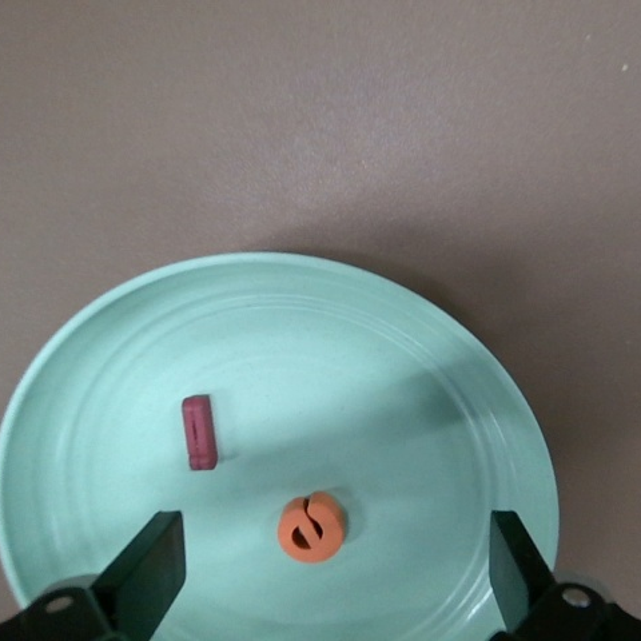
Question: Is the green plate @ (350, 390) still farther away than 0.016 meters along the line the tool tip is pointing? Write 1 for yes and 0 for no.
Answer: 1

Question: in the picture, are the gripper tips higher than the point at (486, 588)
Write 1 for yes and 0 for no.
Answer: 1

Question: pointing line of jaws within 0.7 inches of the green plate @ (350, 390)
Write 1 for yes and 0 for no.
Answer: 0

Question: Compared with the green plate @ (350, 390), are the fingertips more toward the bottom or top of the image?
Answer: bottom

